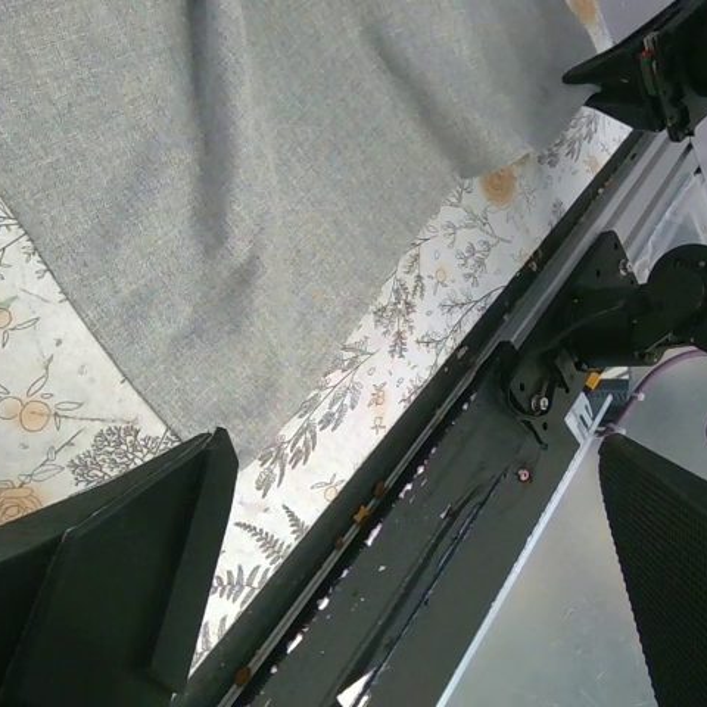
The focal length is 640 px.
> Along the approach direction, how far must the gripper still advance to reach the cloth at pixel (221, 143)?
About 20.8 centimetres along the axis.
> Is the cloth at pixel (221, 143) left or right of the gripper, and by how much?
It's 9.9 centimetres left.
